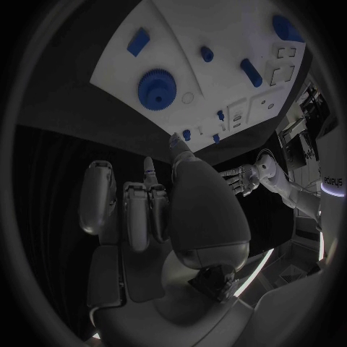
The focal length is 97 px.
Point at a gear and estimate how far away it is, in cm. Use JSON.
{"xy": [156, 88], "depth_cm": 11.5}
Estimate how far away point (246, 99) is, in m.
0.167
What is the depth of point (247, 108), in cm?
19.2
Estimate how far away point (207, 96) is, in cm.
15.3
